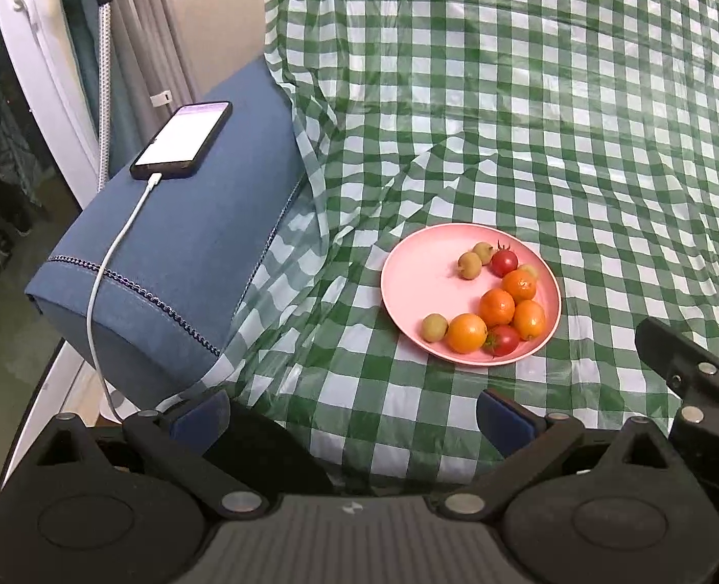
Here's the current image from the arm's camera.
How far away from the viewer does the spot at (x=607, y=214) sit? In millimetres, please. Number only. 487
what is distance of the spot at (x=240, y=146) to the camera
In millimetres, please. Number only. 395
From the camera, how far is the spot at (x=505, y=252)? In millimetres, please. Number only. 415
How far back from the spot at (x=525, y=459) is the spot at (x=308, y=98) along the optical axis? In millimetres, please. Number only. 435
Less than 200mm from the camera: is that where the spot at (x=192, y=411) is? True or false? true
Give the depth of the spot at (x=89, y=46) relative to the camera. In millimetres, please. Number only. 552
